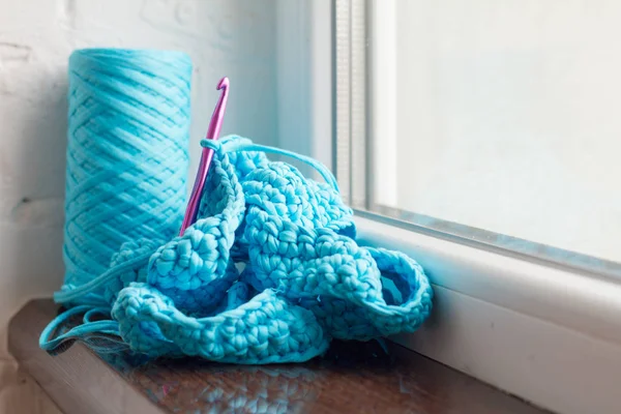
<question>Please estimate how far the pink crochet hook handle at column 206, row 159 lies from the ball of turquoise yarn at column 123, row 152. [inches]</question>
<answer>3.8 in</answer>
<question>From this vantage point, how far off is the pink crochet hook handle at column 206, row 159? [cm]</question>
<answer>83.7 cm</answer>
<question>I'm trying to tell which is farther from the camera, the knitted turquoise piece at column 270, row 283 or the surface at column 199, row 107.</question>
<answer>the surface at column 199, row 107</answer>
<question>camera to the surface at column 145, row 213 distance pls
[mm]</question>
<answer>910 mm</answer>
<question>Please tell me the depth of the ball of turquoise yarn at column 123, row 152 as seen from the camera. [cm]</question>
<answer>90.0 cm</answer>
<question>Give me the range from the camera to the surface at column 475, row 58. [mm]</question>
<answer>907 mm</answer>
